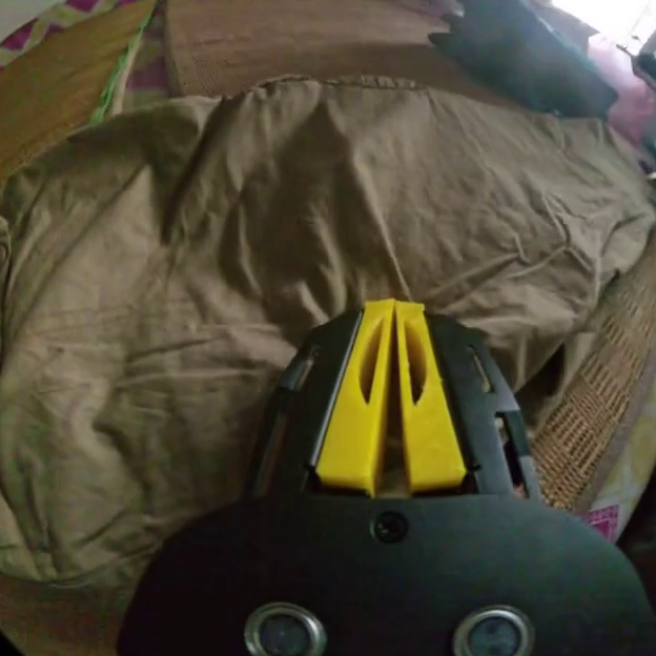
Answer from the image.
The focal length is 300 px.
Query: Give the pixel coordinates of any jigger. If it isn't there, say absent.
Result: absent
